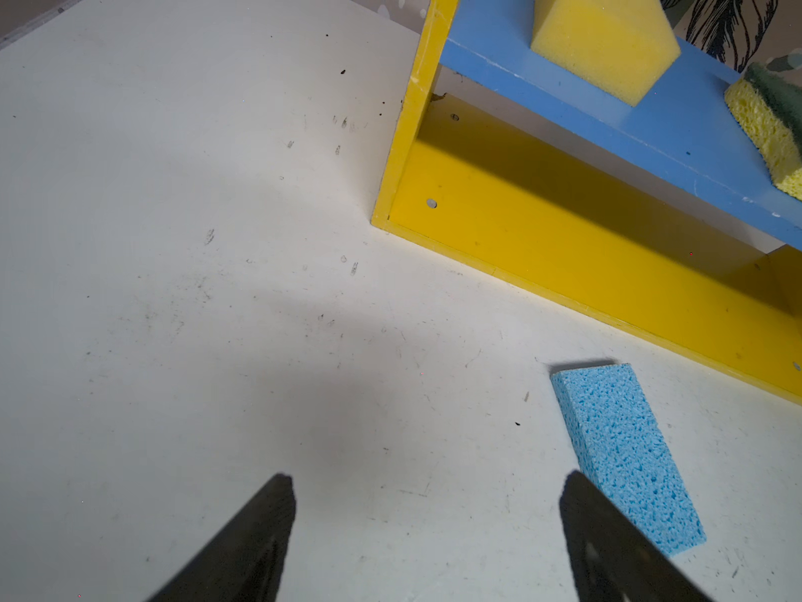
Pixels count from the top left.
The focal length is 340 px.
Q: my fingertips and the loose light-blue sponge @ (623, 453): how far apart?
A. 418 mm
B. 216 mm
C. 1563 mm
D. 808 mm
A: B
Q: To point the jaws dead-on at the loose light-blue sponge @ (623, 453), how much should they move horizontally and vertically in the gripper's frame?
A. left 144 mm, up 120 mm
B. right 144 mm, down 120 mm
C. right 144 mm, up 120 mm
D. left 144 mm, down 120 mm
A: B
